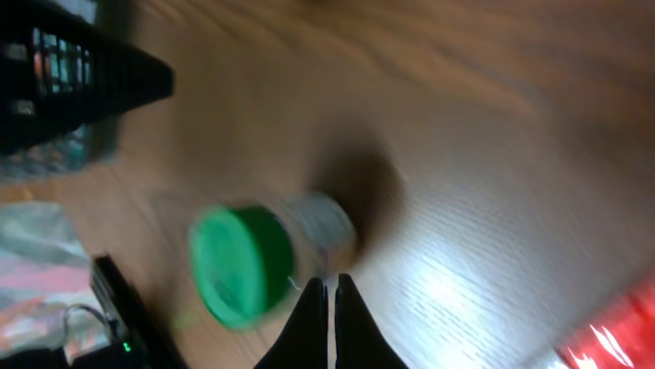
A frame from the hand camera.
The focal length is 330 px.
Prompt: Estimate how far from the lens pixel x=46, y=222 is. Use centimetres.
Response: 79.0 cm

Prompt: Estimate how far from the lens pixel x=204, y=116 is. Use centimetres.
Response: 33.7 cm

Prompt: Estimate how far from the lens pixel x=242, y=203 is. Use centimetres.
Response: 30.4 cm

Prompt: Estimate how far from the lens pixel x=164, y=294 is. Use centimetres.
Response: 42.1 cm

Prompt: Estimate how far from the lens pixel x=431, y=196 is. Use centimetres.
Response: 18.8 cm

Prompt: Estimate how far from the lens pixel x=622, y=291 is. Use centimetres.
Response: 13.7 cm

